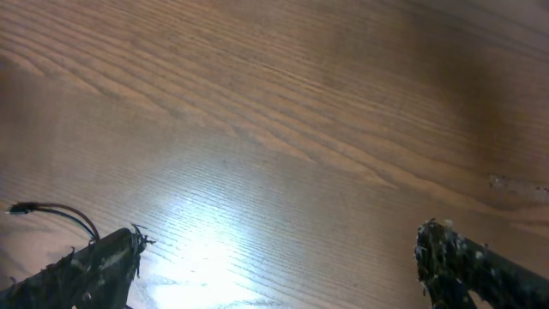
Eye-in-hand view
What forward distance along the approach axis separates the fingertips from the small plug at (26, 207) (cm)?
21.2 cm
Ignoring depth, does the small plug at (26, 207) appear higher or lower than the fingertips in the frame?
higher
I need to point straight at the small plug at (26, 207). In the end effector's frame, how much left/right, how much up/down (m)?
0.310 m left, 0.134 m down
